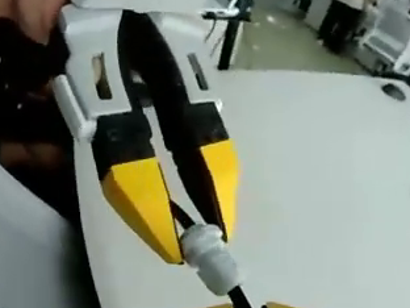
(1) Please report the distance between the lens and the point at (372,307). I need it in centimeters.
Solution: 27.7 cm
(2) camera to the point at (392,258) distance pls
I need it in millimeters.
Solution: 335 mm
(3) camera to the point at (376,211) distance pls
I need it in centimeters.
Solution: 40.2 cm
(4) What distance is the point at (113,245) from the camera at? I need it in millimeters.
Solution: 305 mm
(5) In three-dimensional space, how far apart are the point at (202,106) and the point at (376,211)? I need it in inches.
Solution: 16.0 in
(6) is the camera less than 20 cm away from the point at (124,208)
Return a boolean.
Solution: true
